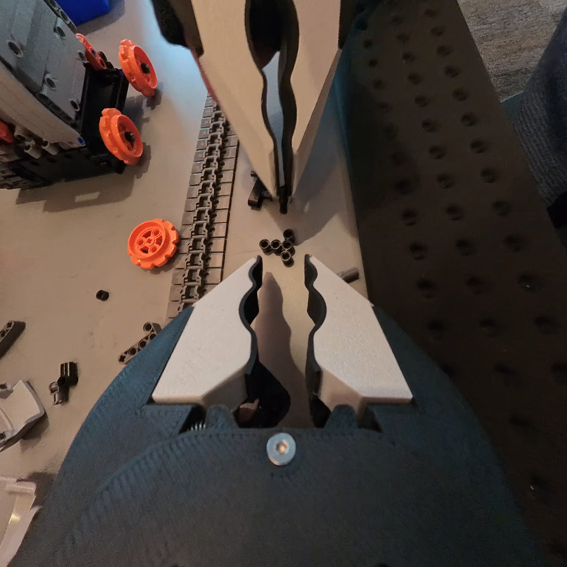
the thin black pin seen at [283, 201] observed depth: 138 millimetres
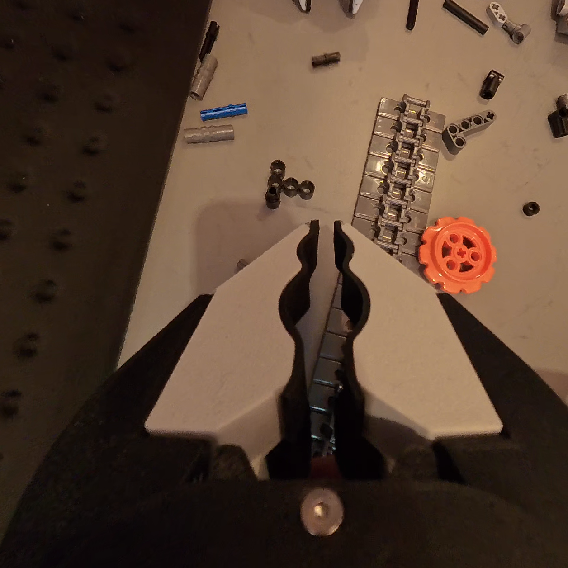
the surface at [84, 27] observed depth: 175 millimetres
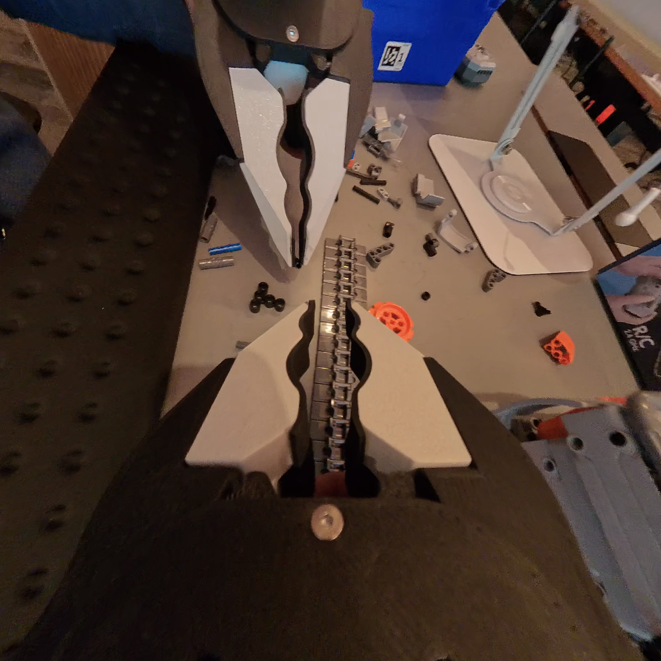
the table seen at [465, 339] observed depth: 244 millimetres
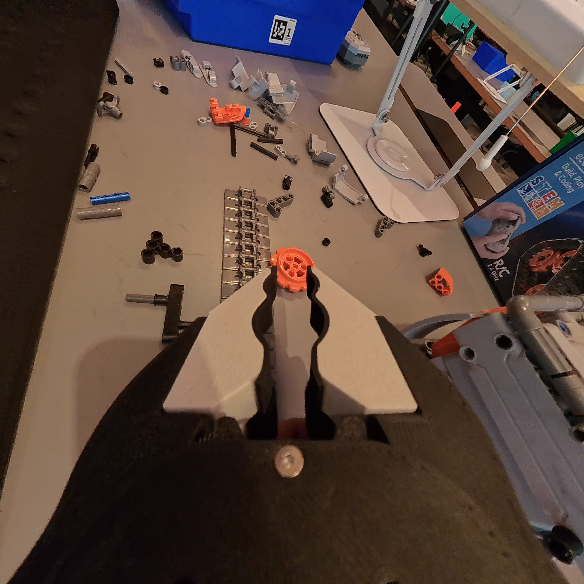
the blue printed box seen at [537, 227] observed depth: 273 millimetres
